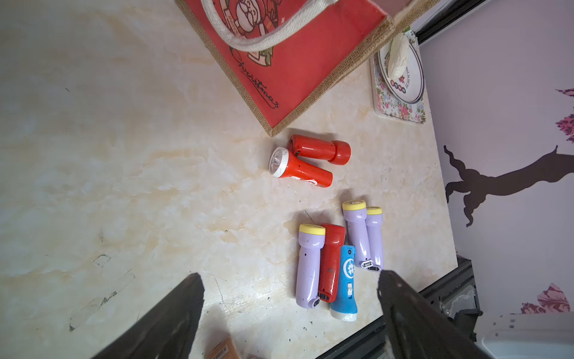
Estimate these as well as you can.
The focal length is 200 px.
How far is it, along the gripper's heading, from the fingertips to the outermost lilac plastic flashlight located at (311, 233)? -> Around 19.1 cm.
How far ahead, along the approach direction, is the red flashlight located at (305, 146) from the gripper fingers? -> Around 27.7 cm.
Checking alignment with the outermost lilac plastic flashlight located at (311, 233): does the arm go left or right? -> Right.
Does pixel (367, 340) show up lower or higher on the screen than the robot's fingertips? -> Lower.
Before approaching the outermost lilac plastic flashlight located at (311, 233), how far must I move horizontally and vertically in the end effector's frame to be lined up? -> Right 3.7 cm, then down 14.8 cm.
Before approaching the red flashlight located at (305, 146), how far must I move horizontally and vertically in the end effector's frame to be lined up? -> Right 2.9 cm, then down 3.5 cm.
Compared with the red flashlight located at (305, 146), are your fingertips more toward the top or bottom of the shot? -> Bottom.
